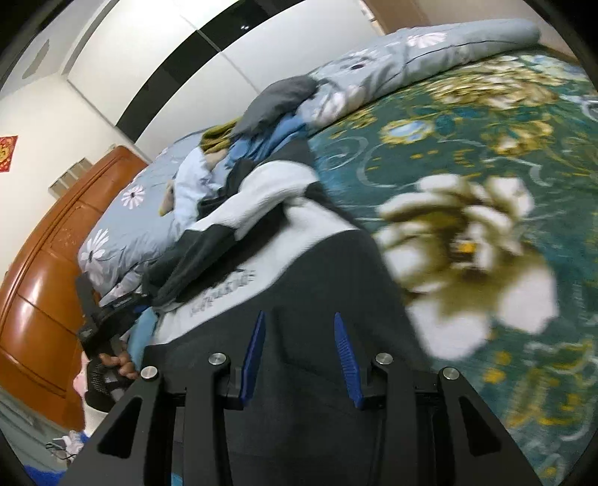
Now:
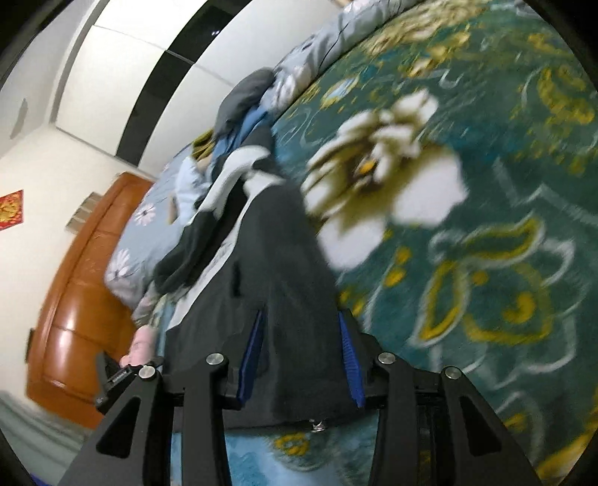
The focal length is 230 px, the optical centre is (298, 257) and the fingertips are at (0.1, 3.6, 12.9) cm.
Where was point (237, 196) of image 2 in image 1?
[272, 219]
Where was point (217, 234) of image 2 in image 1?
[234, 256]
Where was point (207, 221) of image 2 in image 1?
[225, 237]
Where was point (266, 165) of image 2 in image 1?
[320, 194]
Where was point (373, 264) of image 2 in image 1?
[475, 360]
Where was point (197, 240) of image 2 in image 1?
[205, 255]
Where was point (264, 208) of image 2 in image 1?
[337, 259]
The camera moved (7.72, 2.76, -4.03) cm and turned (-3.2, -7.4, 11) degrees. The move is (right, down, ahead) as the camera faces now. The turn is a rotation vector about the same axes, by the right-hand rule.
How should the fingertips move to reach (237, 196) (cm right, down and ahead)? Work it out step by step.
Same point in image 1: (272, 219)
Lens distortion: small
Corrected for the turn = (272, 219) rotated by (3.2, 7.4, -11) degrees = (294, 209)
Shift in x = 294 - 237 = 57 px
Pixels from centre = 294 - 298 = -4 px
Depth = (focal length * move right - pixels from centre * move ahead) / shift = (230 * 7.72 - (-4) * (-4.03)) / 57 = (1775.6 - 16.12) / 57 = 1759.48 / 57 = 30.9 cm
Right of the camera: about -8.6 cm
Down from the camera: about -8.5 cm
From the fingertips = (right, down, depth) - fingertips = (-8.6, -8.5, 30.9) - (0.1, 3.6, 12.9) = (-8.7, -12.1, 18.0) cm
Would closing now pinch that exact spot? no
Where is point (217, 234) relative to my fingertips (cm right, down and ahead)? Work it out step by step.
Same point in image 1: (234, 256)
Lens distortion: small
Corrected for the turn = (234, 256) rotated by (3.2, 7.4, -11) degrees = (265, 253)
Shift in x = 265 - 217 = 48 px
Pixels from centre = 265 - 298 = -33 px
Depth = (focal length * move right - pixels from centre * move ahead) / shift = (230 * 7.72 - (-33) * (-4.03)) / 48 = (1775.6 - 132.99) / 48 = 1642.61 / 48 = 34.2 cm
Right of the camera: about -12.6 cm
Down from the camera: about -3.6 cm
From the fingertips = (right, down, depth) - fingertips = (-12.6, -3.6, 34.2) - (0.1, 3.6, 12.9) = (-12.7, -7.2, 21.3) cm
Would closing now pinch that exact spot? no
